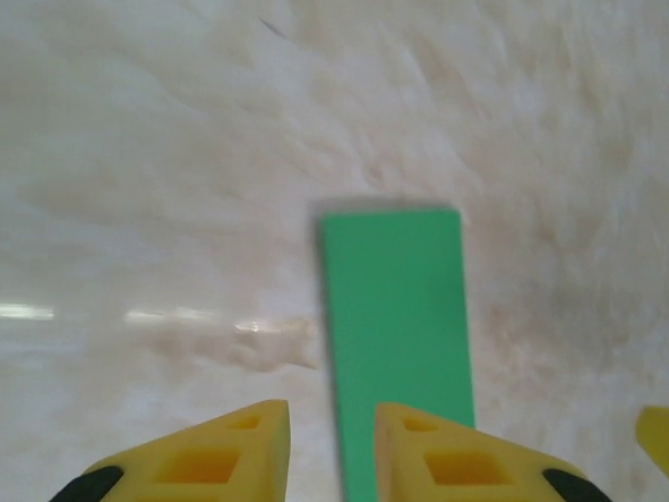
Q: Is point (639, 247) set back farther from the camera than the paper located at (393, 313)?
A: yes
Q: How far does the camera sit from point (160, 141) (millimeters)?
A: 198
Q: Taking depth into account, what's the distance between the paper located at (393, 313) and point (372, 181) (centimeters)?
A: 7.5
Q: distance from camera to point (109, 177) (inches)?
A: 7.4
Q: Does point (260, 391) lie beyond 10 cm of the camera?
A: yes
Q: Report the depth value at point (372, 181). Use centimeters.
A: 25.2
